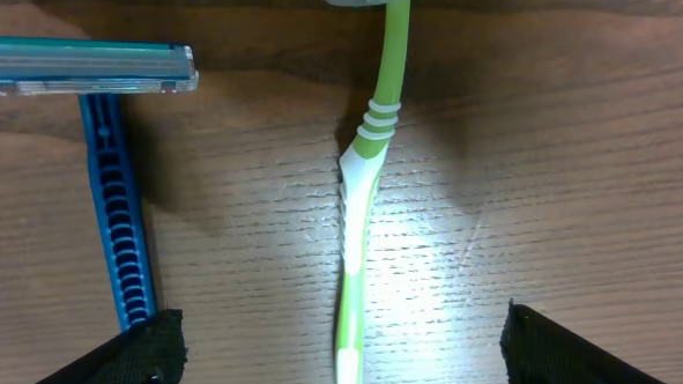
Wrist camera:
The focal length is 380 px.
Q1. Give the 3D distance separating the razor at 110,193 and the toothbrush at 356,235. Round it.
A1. The distance is about 7 cm.

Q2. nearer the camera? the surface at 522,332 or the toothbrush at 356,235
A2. The surface at 522,332 is closer to the camera.

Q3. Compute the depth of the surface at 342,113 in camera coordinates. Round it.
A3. Estimated at 10 cm.

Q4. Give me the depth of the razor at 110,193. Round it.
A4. 10 cm, roughly.

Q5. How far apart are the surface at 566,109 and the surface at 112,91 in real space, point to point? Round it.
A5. Best guess: 12 cm.

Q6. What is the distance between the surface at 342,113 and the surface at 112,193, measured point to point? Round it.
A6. Looks like 7 cm.

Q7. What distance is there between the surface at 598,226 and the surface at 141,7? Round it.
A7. Roughly 14 cm.

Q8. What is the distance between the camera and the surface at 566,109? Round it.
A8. Somewhere near 10 cm.

